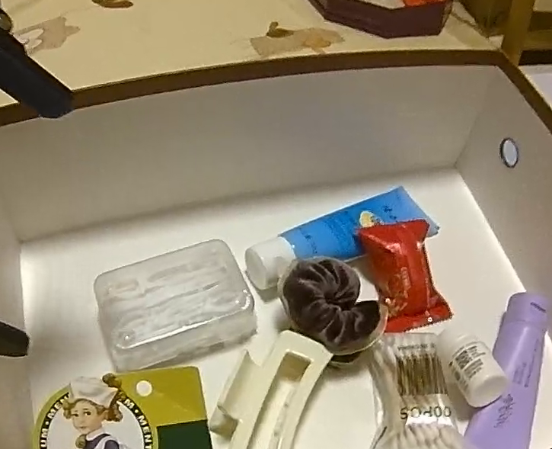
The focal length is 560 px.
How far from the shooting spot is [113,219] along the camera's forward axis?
1.228 ft

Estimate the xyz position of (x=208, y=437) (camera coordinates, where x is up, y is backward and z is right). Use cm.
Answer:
(-10.5, -26.9, -3.4)

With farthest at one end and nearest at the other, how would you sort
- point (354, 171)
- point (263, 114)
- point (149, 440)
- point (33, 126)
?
point (354, 171), point (263, 114), point (33, 126), point (149, 440)

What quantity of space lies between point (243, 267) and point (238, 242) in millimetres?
21

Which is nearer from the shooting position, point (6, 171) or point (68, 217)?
point (6, 171)

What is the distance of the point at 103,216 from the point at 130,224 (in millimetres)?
20

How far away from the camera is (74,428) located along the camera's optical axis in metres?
0.260

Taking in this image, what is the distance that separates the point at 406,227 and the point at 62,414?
0.769 ft

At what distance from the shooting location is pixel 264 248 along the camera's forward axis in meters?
0.339

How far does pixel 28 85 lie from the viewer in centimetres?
19.8

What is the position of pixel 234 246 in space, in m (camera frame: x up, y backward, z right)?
(-0.014, -0.374, -0.027)

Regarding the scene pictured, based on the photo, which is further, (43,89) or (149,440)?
(149,440)

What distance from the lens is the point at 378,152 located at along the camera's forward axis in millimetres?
404

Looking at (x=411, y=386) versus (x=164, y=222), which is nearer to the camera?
(x=411, y=386)

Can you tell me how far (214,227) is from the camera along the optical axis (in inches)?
15.05

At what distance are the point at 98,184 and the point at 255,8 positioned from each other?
860 mm

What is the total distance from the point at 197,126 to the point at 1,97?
0.735 meters

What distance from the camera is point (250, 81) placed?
32.4 centimetres

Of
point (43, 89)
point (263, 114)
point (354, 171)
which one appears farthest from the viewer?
point (354, 171)

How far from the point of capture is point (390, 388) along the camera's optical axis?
0.990ft

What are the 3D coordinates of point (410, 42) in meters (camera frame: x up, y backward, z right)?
(0.356, -1.042, 0.256)

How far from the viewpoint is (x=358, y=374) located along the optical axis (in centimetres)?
32.4

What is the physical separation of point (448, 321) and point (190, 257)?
0.169 m
